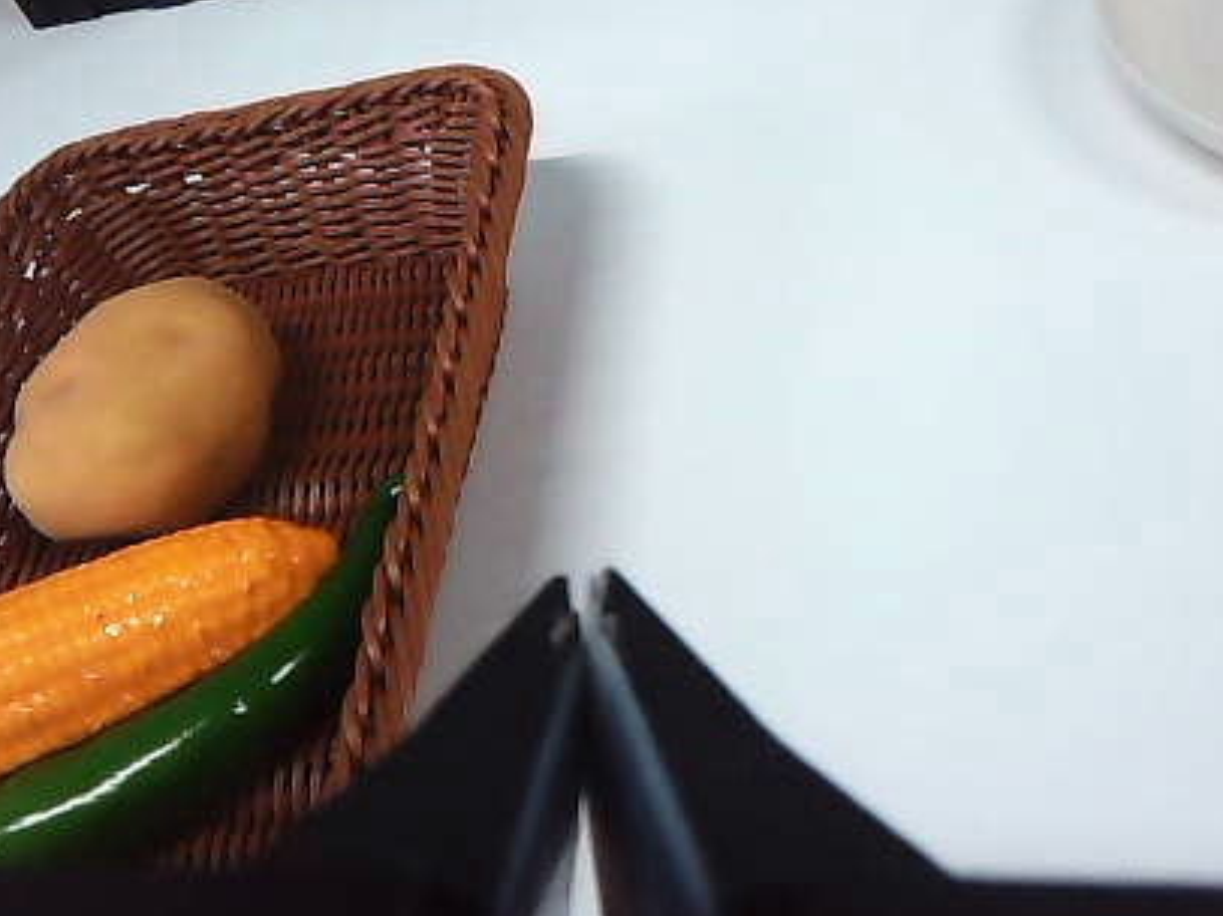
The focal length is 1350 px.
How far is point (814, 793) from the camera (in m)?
0.09
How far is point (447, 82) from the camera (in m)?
0.43
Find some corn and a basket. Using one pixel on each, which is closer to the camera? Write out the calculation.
Corn: pixel (10, 676), depth ≈ 33.2 cm
Basket: pixel (353, 203), depth ≈ 46.1 cm
Depths: 33.2 < 46.1
Closer: corn
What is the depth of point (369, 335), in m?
0.44
